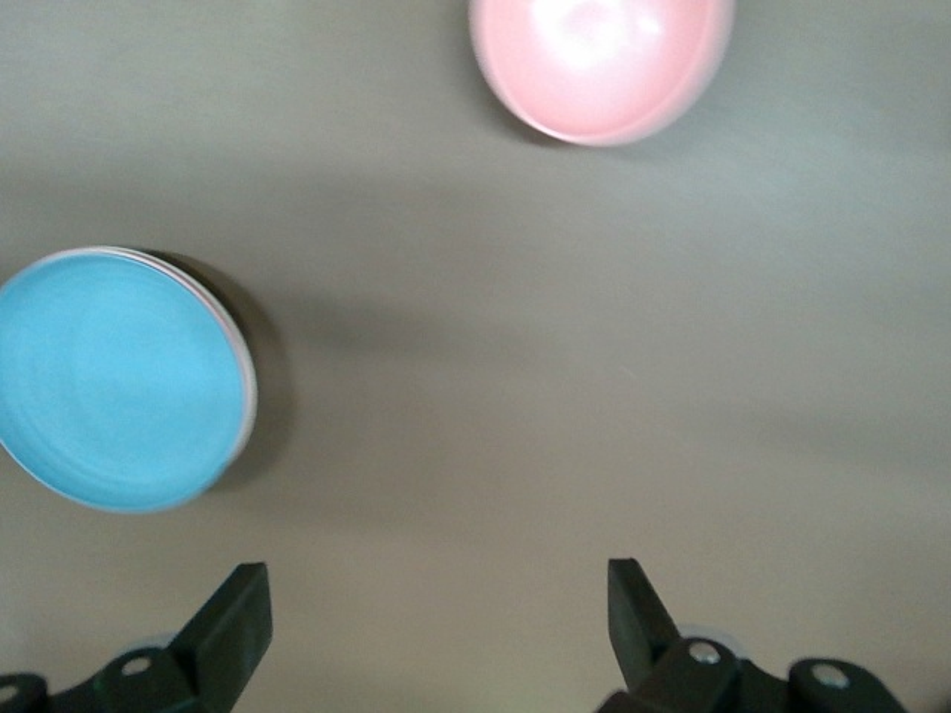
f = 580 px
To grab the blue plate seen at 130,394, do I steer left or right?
left
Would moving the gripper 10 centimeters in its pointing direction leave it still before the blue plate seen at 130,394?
Yes
